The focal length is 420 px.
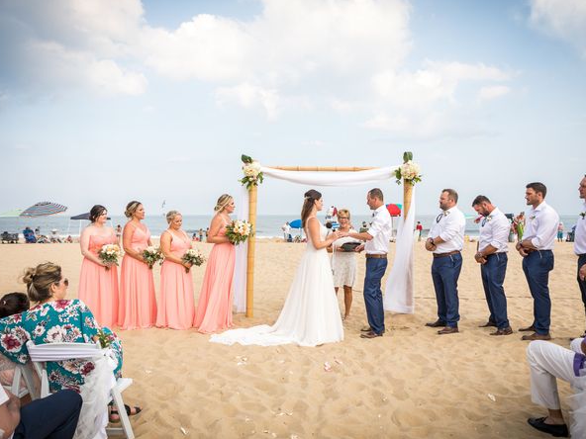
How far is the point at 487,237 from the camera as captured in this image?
6.74 metres

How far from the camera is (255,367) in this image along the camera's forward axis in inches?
202

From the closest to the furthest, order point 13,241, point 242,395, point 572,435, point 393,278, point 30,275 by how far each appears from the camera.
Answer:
point 572,435 < point 30,275 < point 242,395 < point 393,278 < point 13,241

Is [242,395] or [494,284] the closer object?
[242,395]

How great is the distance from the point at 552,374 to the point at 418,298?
6.56 meters

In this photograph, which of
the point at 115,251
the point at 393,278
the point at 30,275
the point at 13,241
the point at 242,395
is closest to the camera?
the point at 30,275

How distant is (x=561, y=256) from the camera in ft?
52.2

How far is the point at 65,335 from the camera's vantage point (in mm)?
3064

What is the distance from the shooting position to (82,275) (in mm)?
6533

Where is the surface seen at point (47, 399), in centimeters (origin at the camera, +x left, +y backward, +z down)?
(158, -270, 116)

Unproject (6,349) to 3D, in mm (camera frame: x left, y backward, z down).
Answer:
(1979, -2908, 900)

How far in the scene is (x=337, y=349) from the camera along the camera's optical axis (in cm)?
591

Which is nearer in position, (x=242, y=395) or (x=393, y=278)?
(x=242, y=395)

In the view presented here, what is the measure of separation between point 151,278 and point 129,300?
0.49 m

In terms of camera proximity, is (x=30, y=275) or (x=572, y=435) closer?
(x=572, y=435)

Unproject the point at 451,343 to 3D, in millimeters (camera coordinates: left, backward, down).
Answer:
(-2383, -6177, 1863)

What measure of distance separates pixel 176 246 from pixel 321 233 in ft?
7.93

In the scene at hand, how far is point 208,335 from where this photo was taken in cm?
651

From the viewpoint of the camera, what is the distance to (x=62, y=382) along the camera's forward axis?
3153 mm

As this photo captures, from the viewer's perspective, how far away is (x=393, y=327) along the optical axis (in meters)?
7.17

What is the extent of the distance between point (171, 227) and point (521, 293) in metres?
8.74

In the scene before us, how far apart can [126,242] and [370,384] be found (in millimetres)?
4421

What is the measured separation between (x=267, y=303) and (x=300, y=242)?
60.1 feet
